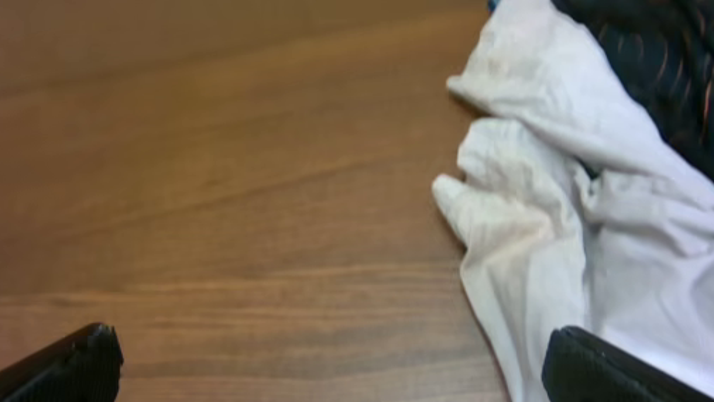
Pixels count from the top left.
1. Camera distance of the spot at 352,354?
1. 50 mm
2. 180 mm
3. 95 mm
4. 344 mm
4
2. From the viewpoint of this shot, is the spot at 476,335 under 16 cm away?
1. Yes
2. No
2
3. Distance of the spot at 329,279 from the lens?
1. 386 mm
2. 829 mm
1
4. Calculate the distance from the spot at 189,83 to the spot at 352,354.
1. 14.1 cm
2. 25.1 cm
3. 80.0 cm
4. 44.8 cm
4
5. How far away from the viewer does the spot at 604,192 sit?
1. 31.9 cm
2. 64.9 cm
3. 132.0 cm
1
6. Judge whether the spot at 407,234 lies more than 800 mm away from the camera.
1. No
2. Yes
1
